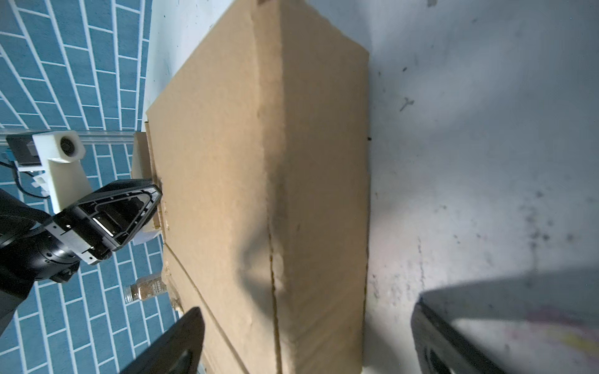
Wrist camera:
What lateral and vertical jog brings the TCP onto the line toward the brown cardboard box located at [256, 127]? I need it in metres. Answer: 0.015m left / 0.075m up
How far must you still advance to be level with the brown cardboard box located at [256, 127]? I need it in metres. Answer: 0.012m
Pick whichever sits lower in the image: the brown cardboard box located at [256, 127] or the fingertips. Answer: the fingertips
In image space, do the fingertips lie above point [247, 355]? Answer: yes
